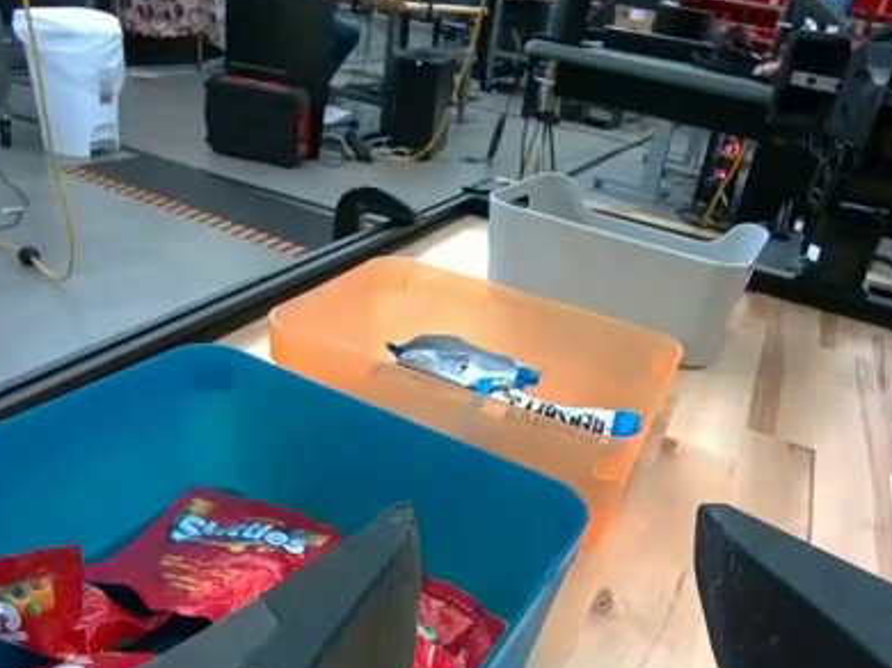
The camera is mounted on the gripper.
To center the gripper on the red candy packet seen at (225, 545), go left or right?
left
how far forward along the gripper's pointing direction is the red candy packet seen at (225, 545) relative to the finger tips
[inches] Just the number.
5.8
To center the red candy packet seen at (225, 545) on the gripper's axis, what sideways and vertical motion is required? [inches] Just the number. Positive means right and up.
(-4.4, -3.6)
